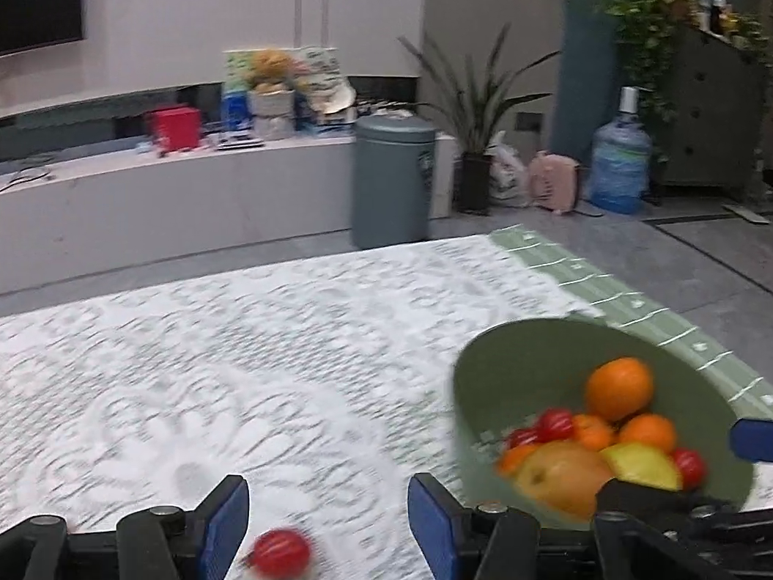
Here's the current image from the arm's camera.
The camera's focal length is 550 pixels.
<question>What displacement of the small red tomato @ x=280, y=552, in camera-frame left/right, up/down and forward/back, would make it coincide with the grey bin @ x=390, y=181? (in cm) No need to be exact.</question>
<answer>right 21 / up 61 / forward 127</answer>
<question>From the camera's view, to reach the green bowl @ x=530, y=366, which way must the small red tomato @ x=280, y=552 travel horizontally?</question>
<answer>right</answer>
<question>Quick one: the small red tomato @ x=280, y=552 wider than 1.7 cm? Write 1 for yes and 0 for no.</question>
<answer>1</answer>
